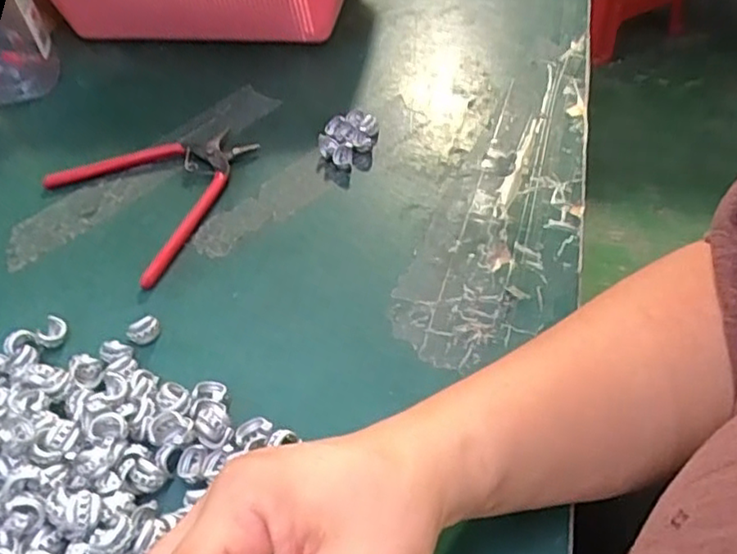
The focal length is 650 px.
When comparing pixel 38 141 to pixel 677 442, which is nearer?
pixel 677 442

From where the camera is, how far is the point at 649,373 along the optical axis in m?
0.269

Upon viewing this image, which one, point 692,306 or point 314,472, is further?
point 692,306

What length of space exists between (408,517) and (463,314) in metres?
0.175

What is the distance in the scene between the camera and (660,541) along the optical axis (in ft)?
0.660

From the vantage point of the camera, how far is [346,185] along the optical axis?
0.447m

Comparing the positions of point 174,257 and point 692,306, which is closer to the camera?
point 692,306

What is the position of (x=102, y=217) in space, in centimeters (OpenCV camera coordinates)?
(-18.0, -4.0, 44.2)

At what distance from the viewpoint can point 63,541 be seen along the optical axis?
0.944 feet

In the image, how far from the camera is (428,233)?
0.414 meters

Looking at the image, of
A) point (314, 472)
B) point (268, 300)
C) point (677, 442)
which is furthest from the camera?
point (268, 300)

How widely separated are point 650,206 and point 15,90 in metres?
1.285

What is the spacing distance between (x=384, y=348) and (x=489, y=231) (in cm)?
10.7

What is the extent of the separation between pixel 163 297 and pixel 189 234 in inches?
2.06

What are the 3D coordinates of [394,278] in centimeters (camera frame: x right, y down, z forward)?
(1.5, 0.1, 38.8)

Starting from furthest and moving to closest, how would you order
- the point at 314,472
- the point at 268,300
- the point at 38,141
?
the point at 38,141, the point at 268,300, the point at 314,472

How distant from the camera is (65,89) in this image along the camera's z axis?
1.822ft

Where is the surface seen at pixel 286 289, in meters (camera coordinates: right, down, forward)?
(-0.049, 0.008, 0.389)

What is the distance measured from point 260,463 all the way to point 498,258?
0.231 meters

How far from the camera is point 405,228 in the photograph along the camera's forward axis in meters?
0.418

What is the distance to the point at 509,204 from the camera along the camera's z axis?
42.5cm

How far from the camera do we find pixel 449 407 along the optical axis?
247 mm
